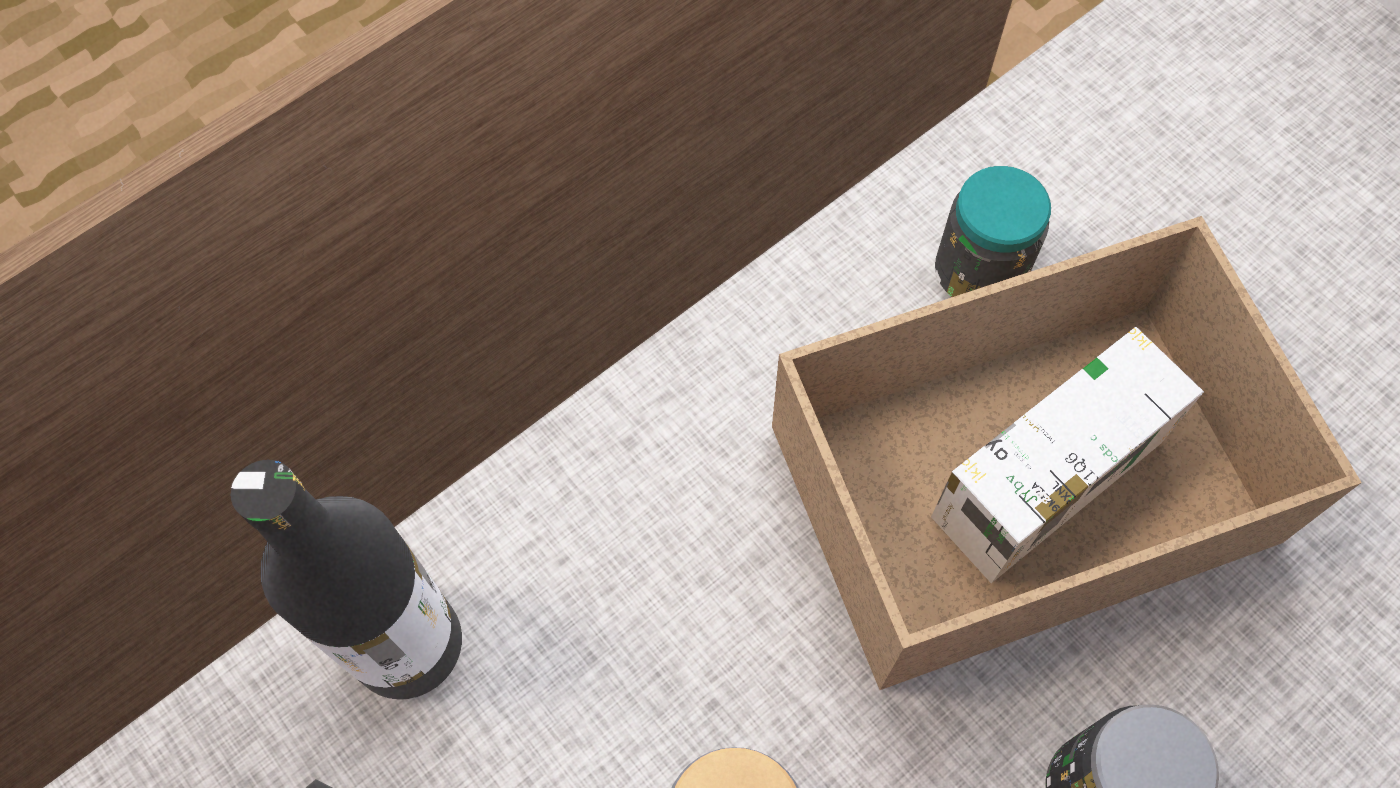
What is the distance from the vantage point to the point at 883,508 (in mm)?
908

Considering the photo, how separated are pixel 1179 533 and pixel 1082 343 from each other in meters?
0.15

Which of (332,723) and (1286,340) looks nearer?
(332,723)

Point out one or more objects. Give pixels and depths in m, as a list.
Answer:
- box (1063,453): 0.826 m

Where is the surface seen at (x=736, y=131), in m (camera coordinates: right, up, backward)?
(0.036, 0.257, -1.280)

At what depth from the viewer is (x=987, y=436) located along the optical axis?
0.93 m

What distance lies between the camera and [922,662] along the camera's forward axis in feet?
2.69

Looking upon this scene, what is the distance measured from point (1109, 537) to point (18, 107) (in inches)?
65.22

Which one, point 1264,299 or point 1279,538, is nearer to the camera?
point 1279,538

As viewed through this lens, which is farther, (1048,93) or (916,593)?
(1048,93)

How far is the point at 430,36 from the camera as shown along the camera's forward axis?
34.66 inches

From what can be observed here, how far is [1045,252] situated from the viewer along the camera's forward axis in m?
0.99

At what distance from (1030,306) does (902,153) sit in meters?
0.21

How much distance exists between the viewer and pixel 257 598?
4.345ft

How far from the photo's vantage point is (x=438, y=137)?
0.97 m

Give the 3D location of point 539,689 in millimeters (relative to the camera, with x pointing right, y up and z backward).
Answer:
(-106, -195, -863)

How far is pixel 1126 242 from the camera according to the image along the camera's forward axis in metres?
0.86

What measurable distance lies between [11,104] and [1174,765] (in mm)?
1795
